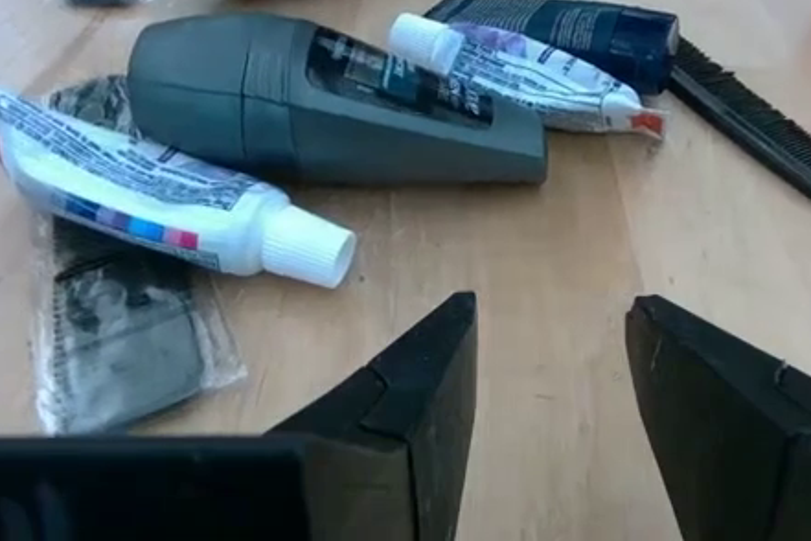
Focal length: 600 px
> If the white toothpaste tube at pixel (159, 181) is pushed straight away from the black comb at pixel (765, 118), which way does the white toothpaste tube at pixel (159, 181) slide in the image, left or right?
left
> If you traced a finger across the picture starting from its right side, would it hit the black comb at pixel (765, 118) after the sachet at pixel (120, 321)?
no
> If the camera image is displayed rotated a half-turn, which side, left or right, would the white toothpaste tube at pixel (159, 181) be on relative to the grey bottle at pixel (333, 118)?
right
